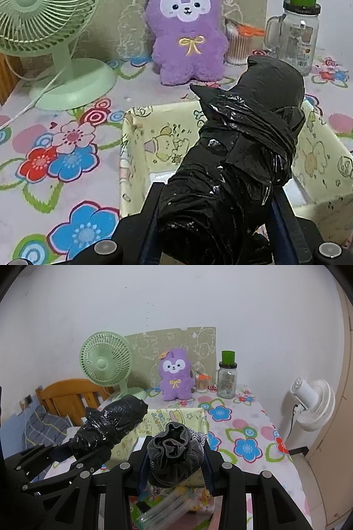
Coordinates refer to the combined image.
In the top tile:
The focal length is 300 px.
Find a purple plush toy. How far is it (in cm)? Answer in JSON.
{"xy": [187, 30], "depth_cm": 50.4}
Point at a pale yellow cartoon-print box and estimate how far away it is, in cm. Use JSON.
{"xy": [328, 163], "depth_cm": 27.1}
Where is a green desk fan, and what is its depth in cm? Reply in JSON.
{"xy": [35, 1], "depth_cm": 31.9}
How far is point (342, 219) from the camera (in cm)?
21.7
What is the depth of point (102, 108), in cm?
46.6
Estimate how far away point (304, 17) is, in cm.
51.5
